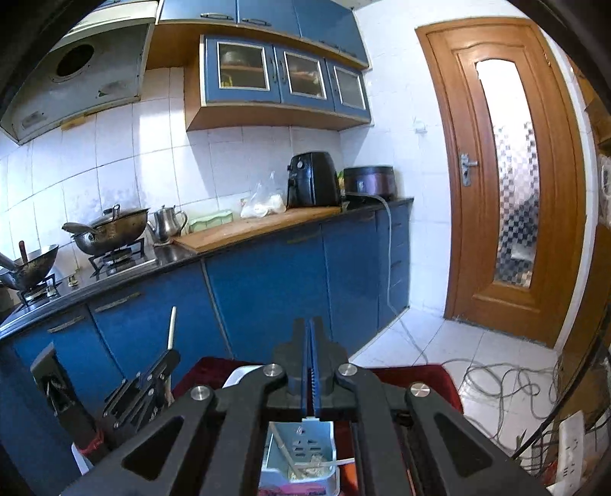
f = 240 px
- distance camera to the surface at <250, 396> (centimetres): 6.7
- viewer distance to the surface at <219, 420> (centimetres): 6.3
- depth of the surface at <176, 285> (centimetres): 58.8
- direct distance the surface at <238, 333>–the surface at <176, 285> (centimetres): 27.1
